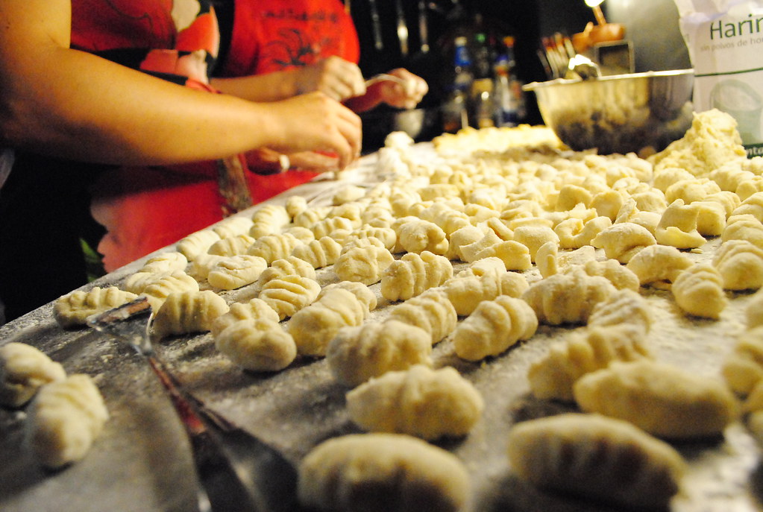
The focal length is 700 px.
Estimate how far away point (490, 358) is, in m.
0.56
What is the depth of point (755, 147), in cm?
93.0
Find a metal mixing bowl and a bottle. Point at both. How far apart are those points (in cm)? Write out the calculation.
Metal mixing bowl: at (618, 110), depth ≈ 108.0 cm
Bottle: at (458, 89), depth ≈ 183.5 cm
Offset across the image ≈ 27.1 cm
Depth offset = 183.5 - 108.0 = 75.5 cm
Distance = √(offset across the image² + depth offset²) = √(27.1² + 75.5²) = 80.2 cm
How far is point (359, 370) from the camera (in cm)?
53.2
